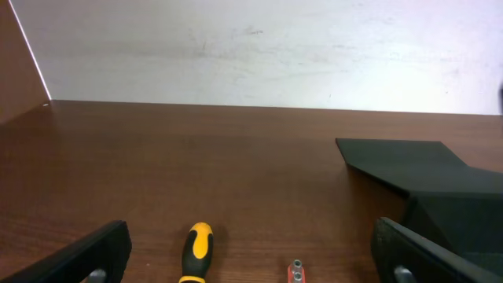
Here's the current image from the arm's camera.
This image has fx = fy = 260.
Cam-frame fingertip up/down to face the screwdriver handle at (197, 251) ... down
approach-axis distance from the gripper tips to the screwdriver handle at (197, 251) ... 10 cm
the screwdriver handle at (197, 251) L/R of the gripper ... left
